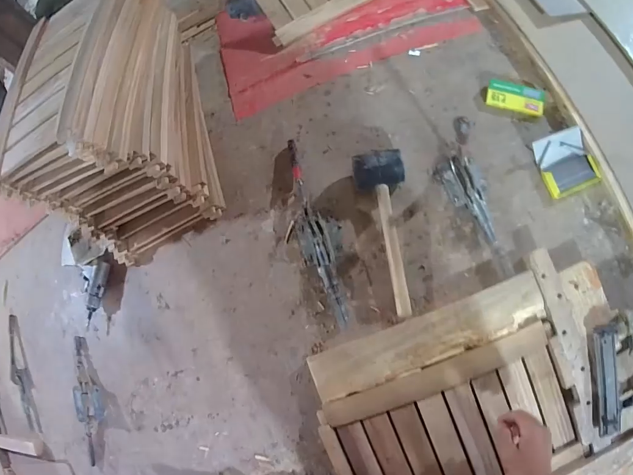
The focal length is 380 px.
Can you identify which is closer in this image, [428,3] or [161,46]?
[161,46]

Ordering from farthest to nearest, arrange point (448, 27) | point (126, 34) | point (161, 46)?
1. point (448, 27)
2. point (161, 46)
3. point (126, 34)

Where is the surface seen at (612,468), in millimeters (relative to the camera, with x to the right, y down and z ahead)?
(529, 438, 434)

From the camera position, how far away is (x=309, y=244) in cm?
73.0

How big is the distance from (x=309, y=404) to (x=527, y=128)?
707 millimetres

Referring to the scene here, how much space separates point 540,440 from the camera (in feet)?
1.300

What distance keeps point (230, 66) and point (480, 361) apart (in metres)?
0.879

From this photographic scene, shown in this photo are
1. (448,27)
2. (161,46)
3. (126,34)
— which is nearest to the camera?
(126,34)

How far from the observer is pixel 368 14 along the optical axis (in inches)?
32.13

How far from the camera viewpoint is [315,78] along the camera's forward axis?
812 millimetres

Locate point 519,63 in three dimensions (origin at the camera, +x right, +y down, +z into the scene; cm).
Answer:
(43.7, -39.7, 68.6)

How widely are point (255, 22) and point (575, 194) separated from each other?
2.863 feet

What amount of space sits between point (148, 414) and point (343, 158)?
729mm

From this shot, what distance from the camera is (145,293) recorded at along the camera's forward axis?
813 mm

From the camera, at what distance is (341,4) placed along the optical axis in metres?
0.814

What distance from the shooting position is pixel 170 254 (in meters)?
0.815

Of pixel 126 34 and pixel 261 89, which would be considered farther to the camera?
pixel 261 89

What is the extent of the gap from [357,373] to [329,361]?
53 mm

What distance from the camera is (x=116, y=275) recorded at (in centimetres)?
82.7

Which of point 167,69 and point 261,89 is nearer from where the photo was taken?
point 167,69

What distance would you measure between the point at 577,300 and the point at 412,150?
0.432 meters

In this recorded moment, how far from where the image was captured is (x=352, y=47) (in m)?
0.806

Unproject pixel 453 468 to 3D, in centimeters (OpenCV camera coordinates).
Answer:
(23.1, 41.8, 55.0)
